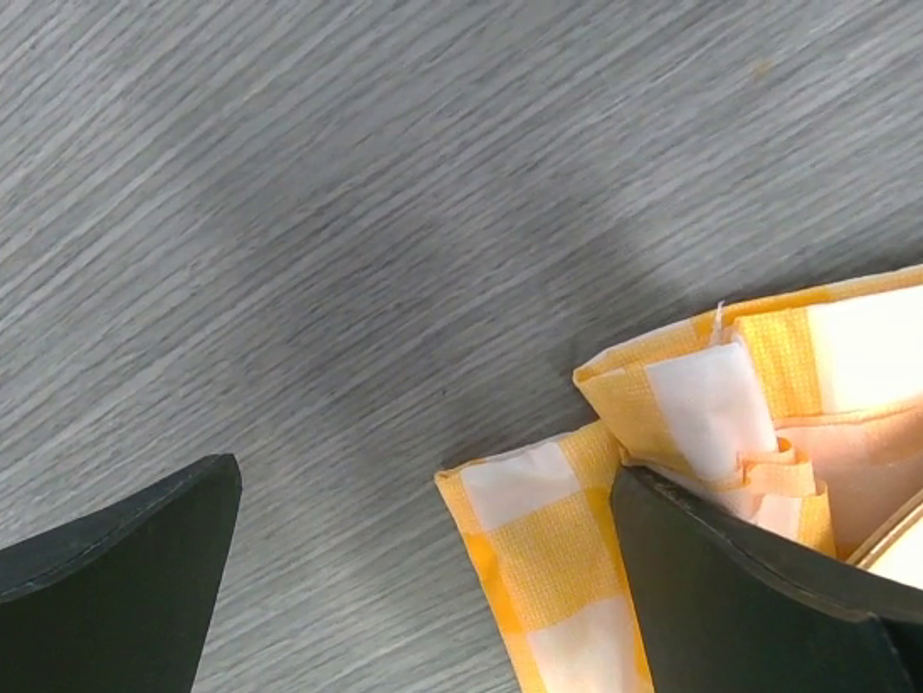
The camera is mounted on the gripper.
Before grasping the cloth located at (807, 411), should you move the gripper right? yes
